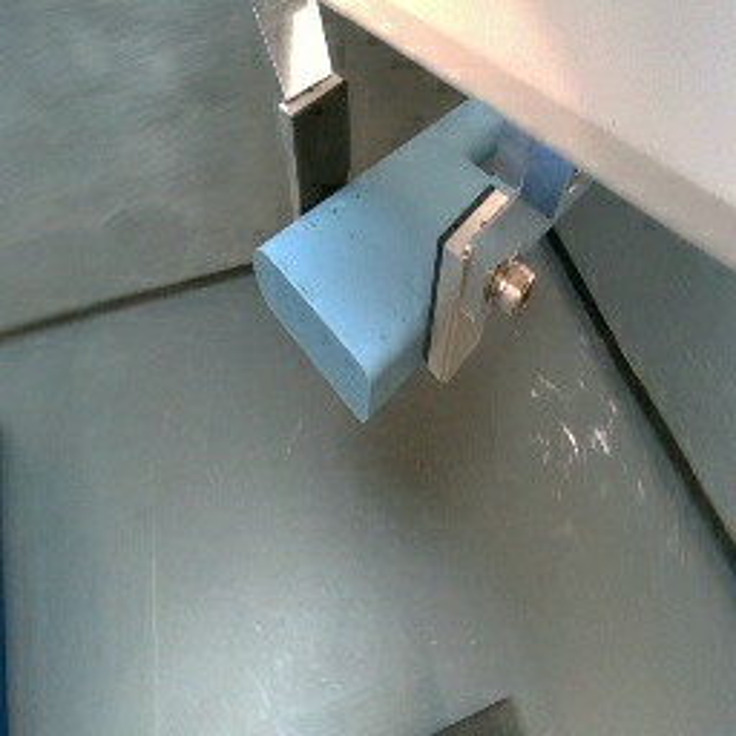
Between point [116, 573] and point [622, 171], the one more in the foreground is point [622, 171].
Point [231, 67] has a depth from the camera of 0.255 meters.
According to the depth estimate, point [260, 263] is 0.142 meters from the camera.
